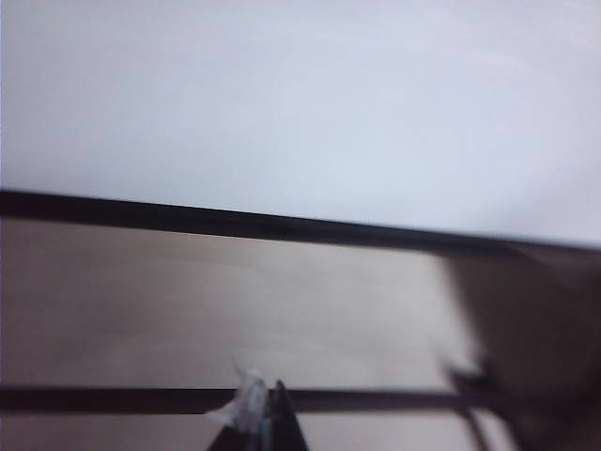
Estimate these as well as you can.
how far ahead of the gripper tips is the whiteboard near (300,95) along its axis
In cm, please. 32.9cm ahead.
